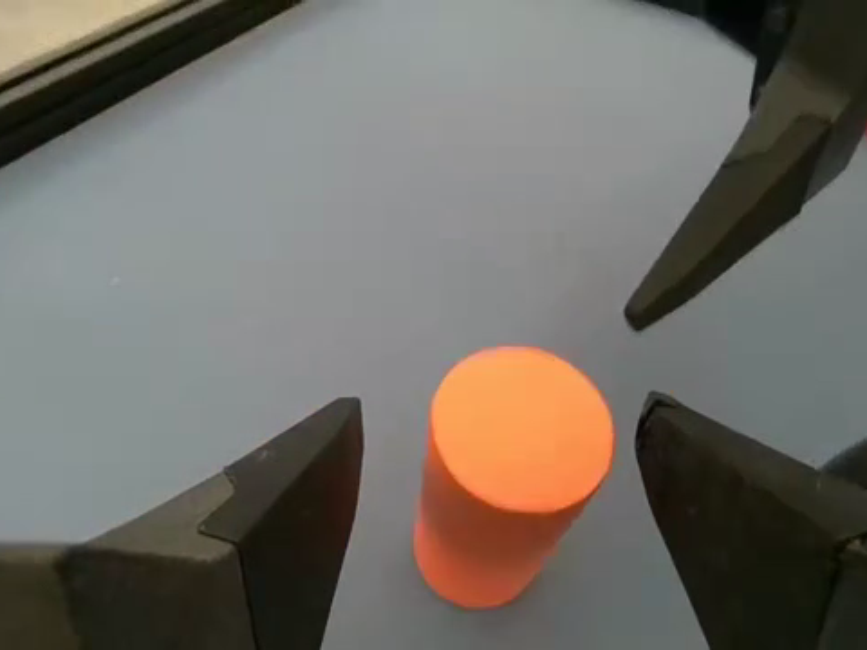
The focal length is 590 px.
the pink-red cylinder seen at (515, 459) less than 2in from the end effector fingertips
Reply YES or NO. YES.
